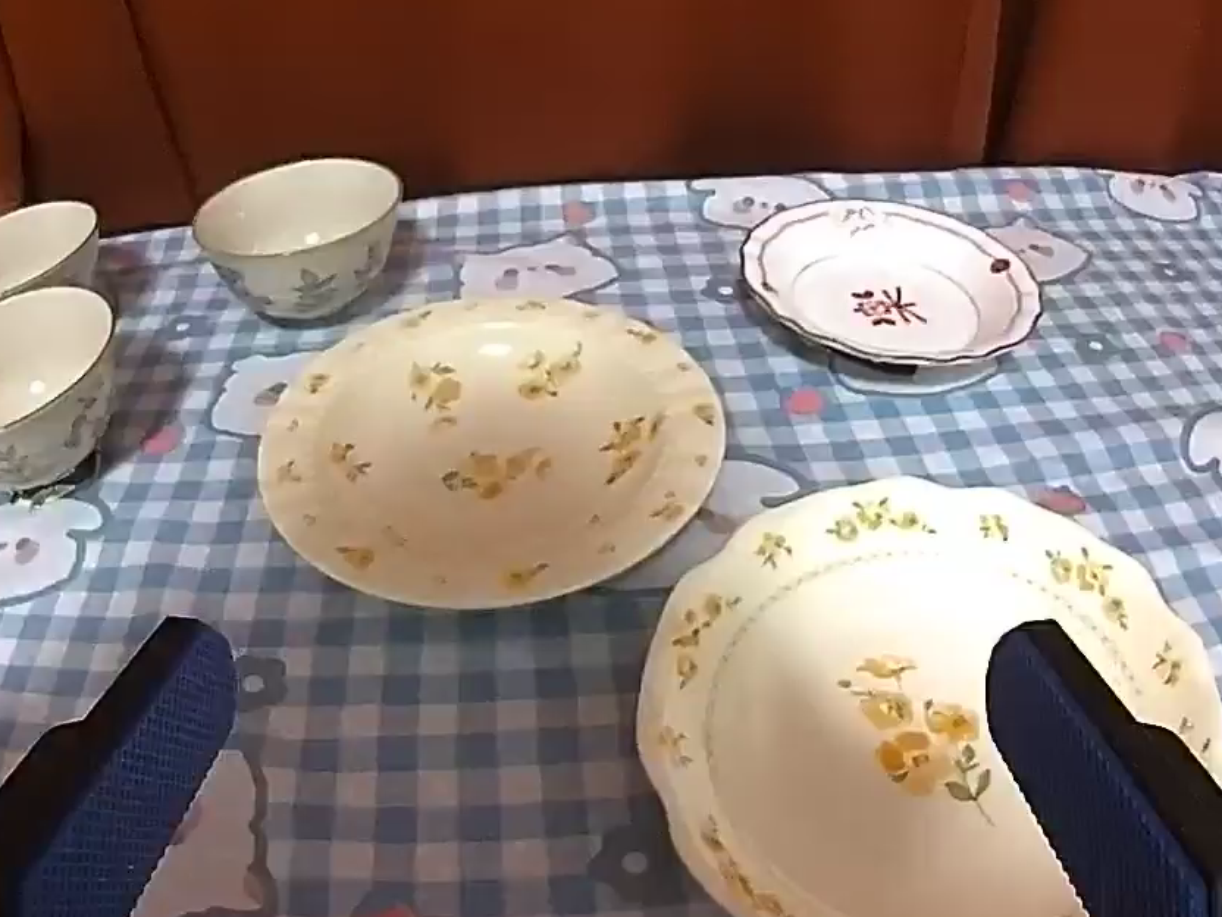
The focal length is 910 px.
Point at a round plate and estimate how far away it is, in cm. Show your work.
Location: (481, 453)
Endpoints: (258, 458), (724, 448)
Span in pixels = sqrt((724 - 258)**2 + (458 - 448)**2) = 466 px
Real span ~ 20.4 cm
Distance from the camera = focal length * real span / span in pixels = 910 * 20.4 / 466 = 39.8 cm
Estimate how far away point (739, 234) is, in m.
0.600
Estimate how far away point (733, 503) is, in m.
0.402
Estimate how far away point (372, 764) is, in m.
0.297
